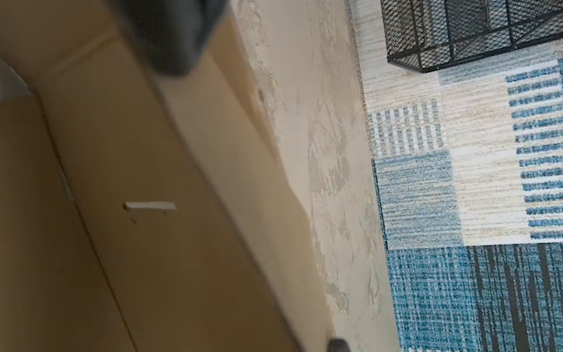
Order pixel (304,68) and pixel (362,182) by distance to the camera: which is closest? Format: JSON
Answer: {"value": "pixel (304,68)"}
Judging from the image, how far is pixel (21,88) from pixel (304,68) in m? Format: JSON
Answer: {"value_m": 0.282}
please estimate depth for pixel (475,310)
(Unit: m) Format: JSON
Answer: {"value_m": 0.524}
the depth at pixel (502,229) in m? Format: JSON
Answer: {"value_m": 0.495}
